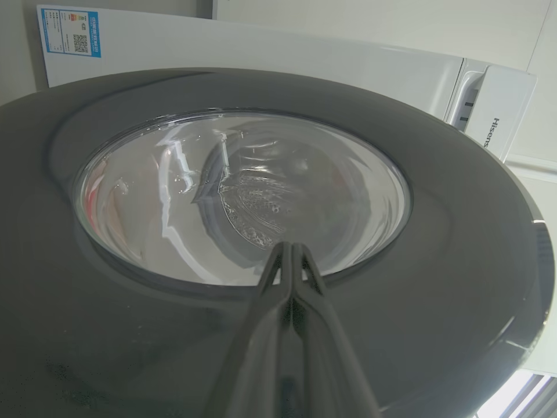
Which is farther out, the surface at <39, 75> or the surface at <360, 54>?
Of the surface at <39, 75> and the surface at <360, 54>, the more remote from the camera is the surface at <39, 75>.

Which is farther out, the surface at <313, 44> or the surface at <187, 53>?
Of the surface at <313, 44> and the surface at <187, 53>, the more remote from the camera is the surface at <187, 53>.

Which is farther out, the surface at <496, 74> or the surface at <109, 24>?
Of the surface at <496, 74> and the surface at <109, 24>, the more remote from the camera is the surface at <109, 24>.

Please report the distance between the lens and the surface at <509, 105>.
In this image, the depth of the surface at <509, 105> is roughly 12.5 inches.

Find the real distance, not the image one, between the surface at <109, 24> and the surface at <360, 54>.
The surface at <109, 24> and the surface at <360, 54> sit about 15.0 inches from each other.

Not the pixel distance, the real one: how far is the surface at <39, 75> from the surface at <187, 53>?
The surface at <39, 75> and the surface at <187, 53> sit about 11.1 inches from each other.

The surface at <509, 105> and the surface at <313, 44>: distance?
Straight-line distance, the surface at <509, 105> to the surface at <313, 44>: 10.1 inches.

